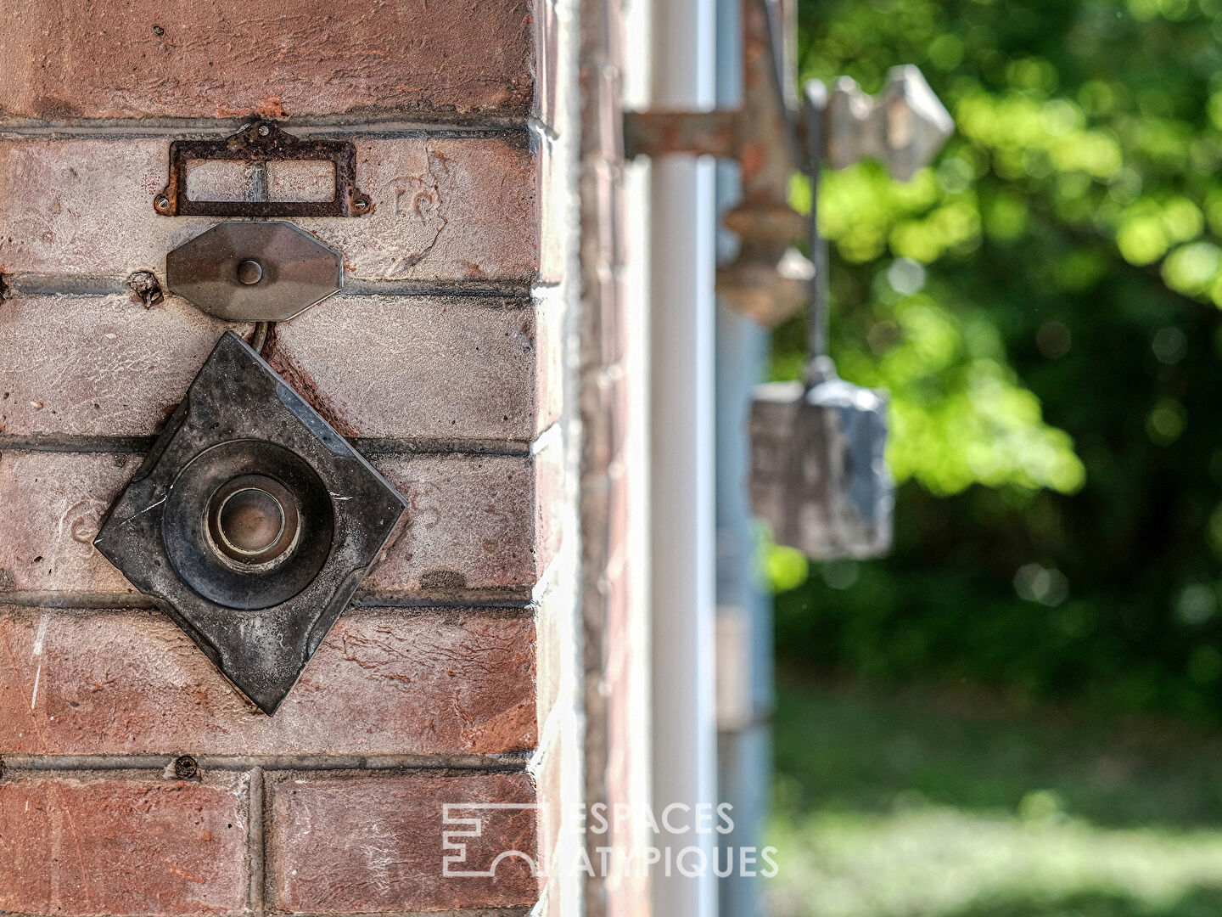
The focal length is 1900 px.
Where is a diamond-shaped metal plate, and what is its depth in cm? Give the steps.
Position in the image: (274, 570)
Endpoints: (230, 331), (270, 713)
Apparent span = sqrt((270 - 230)^2 + (713 - 331)^2) = 384 px
True span ≈ 16.0 cm
Depth = focal length * true span / apparent span = 1900 * 16.0 / 384 = 79.2 cm
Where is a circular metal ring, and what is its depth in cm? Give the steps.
Position in the image: (227, 552)
Endpoints: (163, 541), (331, 509)
Apparent span = sqrt((331 - 163)^2 + (541 - 509)^2) = 171 px
True span ≈ 7.2 cm
Depth = focal length * true span / apparent span = 1900 * 7.2 / 171 = 80.0 cm
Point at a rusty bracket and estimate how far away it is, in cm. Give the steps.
Position in the image: (263, 152)
Endpoints: (170, 174), (355, 177)
Apparent span = sqrt((355 - 170)^2 + (177 - 174)^2) = 185 px
True span ≈ 7.8 cm
Depth = focal length * true span / apparent span = 1900 * 7.8 / 185 = 80.1 cm
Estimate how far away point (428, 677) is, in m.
0.803
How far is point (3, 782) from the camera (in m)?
0.801
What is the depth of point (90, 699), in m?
0.799
